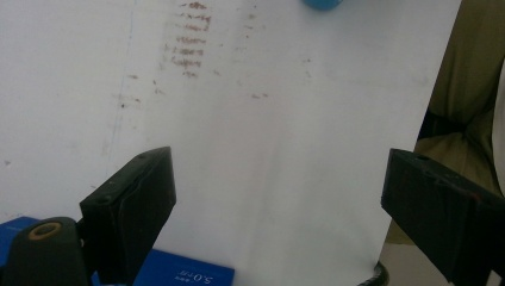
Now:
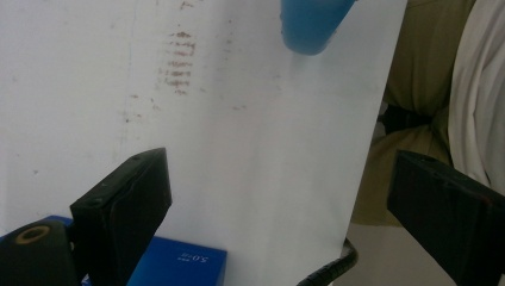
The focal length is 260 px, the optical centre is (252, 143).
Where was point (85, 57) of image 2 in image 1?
[76, 27]
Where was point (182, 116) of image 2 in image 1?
[190, 103]
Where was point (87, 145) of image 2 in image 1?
[72, 134]
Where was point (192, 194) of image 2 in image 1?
[196, 198]
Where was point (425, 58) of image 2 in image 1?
[468, 55]
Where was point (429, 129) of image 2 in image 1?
[463, 137]
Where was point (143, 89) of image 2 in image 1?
[144, 69]
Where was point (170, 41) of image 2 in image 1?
[181, 12]
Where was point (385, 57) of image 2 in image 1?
[438, 44]
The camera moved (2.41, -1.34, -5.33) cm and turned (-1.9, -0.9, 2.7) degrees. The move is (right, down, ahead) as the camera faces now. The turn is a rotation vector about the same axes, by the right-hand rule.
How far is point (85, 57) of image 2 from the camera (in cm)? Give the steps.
In image 1: (76, 27)
Lens distortion: small
Without the rotation = (76, 27) rotated by (1.9, 0.9, -2.7) degrees = (74, 26)
Disparity in y = 26 − 57 = -31 px
Pixels from centre = 26 − 143 = -117 px
Depth = (focal length × move down − pixels from centre × move ahead) / disparity = (260 × (-1.34) − (-117) × (-5.33)) / (-31) = (-348.4 − 623.61) / (-31) = -972.01 / (-31) = 31.4 cm
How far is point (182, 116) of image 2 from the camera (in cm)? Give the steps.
In image 1: (190, 103)
Lens distortion: small
Without the rotation = (190, 103) rotated by (1.9, 0.9, -2.7) degrees = (192, 97)
Disparity in y = 97 − 116 = -19 px
Pixels from centre = 97 − 143 = -46 px
Depth = (focal length × move down − pixels from centre × move ahead) / disparity = (260 × (-1.34) − (-46) × (-5.33)) / (-19) = (-348.4 − 245.18) / (-19) = -593.58 / (-19) = 31.2 cm
